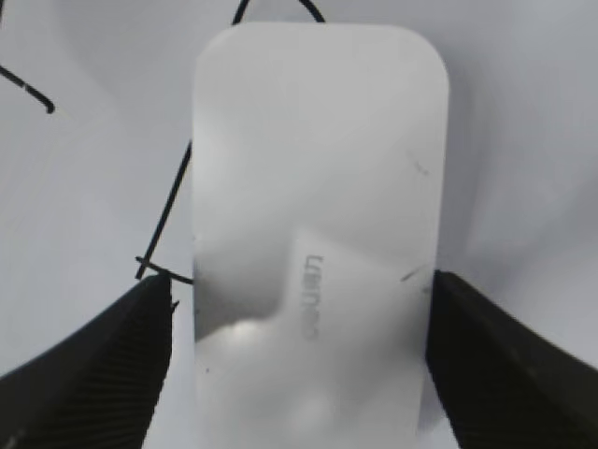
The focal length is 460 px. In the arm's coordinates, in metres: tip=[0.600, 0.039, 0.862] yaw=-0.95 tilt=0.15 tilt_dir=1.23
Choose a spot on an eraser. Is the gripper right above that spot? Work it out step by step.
Eraser: at (318, 187)
Spot straight below the gripper: (296, 303)
Offset right in the image ~ 0.005 m
Offset up in the image ~ 0.032 m
Image right, in the arm's axes = (cos(yaw), sin(yaw)) = (cos(-0.95), sin(-0.95)) = (0.582, -0.813)
Image up, in the arm's axes = (-sin(yaw), cos(yaw)) = (0.813, 0.582)
Move = offset right * image right + offset up * image up = 0.005 * (0.582, -0.813) + 0.032 * (0.813, 0.582) = (0.029, 0.015) m
Goal = tip + move = (0.600, 0.039) + (0.029, 0.015) = (0.629, 0.054) m
Length of the move = sqrt(0.029**2 + 0.015**2) = 0.033 m
Lined up (within 0.02 m)? 0.033 >= 0.02, so no
